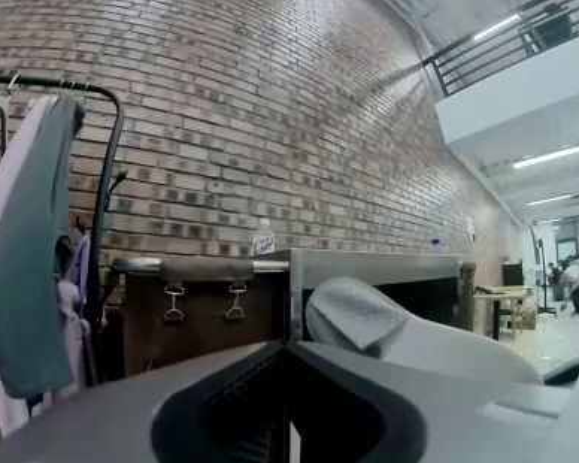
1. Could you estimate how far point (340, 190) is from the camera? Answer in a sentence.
Point (340, 190) sits 1.189 metres from the camera.
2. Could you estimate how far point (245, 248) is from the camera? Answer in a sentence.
Point (245, 248) sits 0.855 metres from the camera.
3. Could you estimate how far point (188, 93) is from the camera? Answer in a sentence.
Point (188, 93) sits 0.806 metres from the camera.
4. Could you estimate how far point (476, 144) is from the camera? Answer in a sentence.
Point (476, 144) sits 2.321 metres from the camera.
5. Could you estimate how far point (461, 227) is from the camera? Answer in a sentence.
Point (461, 227) sits 2.288 metres from the camera.
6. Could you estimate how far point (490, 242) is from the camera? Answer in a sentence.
Point (490, 242) sits 3.172 metres from the camera.
